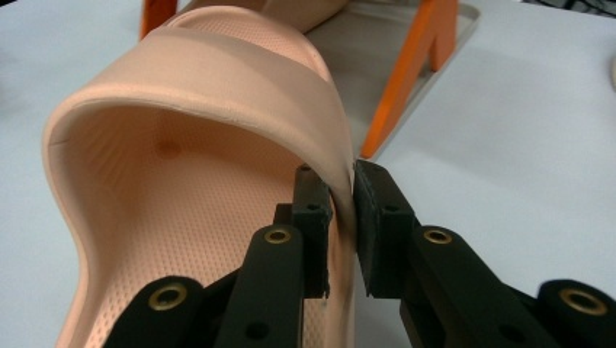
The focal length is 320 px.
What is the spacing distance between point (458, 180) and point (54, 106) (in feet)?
1.066

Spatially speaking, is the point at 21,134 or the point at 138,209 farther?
the point at 21,134

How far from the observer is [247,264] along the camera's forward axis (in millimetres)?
61

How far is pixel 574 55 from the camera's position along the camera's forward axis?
0.264 m

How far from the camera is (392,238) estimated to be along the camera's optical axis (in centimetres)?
7.5

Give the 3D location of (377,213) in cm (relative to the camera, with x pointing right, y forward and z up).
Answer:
(1.7, 7.6, -1.0)

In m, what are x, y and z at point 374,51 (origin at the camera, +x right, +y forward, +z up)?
(0.060, 0.282, 0.109)

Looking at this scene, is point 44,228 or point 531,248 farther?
point 44,228

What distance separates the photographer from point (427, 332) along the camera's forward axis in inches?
2.55

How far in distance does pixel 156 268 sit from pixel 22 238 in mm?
133

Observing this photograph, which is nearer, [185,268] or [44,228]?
[185,268]

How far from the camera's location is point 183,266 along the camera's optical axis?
4.98 inches

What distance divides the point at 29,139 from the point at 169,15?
0.512 ft

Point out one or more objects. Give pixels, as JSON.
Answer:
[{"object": "pink slide", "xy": [189, 145]}]

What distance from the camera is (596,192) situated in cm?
18.2

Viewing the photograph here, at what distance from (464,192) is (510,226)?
30mm

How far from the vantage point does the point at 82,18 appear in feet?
1.213

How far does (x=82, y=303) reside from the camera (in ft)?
0.342
